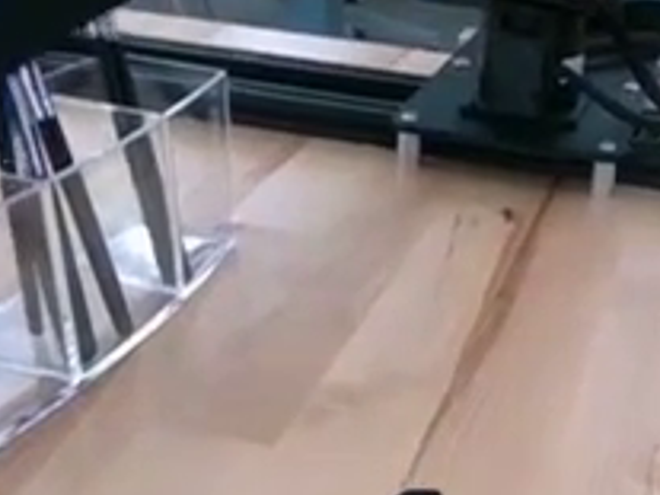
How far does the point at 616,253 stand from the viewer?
47.0cm

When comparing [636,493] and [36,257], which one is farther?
[36,257]

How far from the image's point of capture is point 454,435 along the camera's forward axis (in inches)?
13.75

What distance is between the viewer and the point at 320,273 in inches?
17.95

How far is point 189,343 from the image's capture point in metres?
0.407

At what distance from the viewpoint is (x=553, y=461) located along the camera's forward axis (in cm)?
33.5

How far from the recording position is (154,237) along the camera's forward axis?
0.417 meters

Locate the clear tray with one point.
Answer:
(17, 260)

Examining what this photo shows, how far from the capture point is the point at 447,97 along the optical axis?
583 mm

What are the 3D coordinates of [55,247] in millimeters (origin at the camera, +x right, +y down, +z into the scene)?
(-87, 1, 362)

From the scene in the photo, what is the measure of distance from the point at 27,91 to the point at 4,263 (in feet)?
0.268

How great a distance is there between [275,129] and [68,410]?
274 millimetres

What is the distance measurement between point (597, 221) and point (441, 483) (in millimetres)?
219

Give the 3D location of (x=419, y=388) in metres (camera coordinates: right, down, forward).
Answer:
(0.033, 0.051, 0.376)

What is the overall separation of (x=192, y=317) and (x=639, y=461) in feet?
0.609

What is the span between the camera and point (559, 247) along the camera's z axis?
1.564ft

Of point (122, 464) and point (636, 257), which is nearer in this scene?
point (122, 464)

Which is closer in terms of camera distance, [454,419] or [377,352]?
[454,419]
